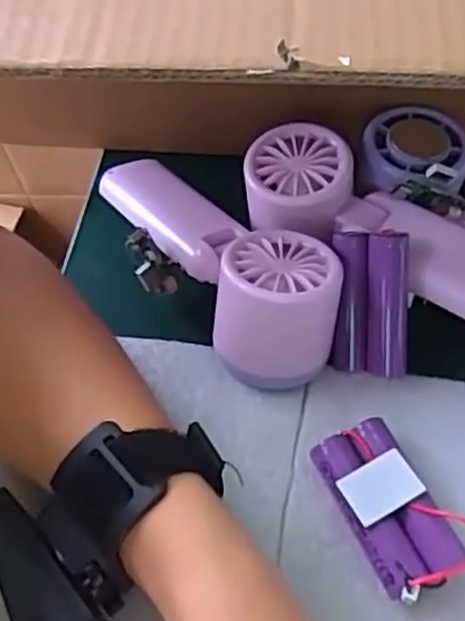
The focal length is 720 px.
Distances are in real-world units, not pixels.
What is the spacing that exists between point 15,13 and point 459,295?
22.4 cm

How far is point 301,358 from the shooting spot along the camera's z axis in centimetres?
33.2

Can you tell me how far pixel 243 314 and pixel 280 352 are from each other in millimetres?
24

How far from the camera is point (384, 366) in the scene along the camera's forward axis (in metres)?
0.35

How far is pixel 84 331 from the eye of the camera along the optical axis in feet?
0.98

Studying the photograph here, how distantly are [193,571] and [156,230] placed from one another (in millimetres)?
190

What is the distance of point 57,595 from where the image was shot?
0.841 feet

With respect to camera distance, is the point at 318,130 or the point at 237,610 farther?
the point at 318,130

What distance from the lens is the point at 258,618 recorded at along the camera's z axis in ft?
0.73

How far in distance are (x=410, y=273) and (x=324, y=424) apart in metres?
0.08

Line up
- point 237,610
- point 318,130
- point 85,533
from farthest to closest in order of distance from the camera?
point 318,130 → point 85,533 → point 237,610

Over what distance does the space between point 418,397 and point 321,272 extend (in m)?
0.08

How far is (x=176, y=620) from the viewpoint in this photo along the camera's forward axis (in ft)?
0.74

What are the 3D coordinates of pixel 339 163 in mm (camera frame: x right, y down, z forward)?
(53, -74, 358)

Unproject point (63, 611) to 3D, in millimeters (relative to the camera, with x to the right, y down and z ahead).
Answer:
(-58, 103, 254)

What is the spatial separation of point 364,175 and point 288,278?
85 mm

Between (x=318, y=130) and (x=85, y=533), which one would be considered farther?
(x=318, y=130)

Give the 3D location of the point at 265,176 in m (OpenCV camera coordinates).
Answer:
(0.017, -0.068, 0.361)

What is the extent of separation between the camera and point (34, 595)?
0.854 feet

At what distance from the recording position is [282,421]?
1.091 ft

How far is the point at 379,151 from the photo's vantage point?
1.219 feet

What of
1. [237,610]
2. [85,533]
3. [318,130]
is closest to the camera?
[237,610]
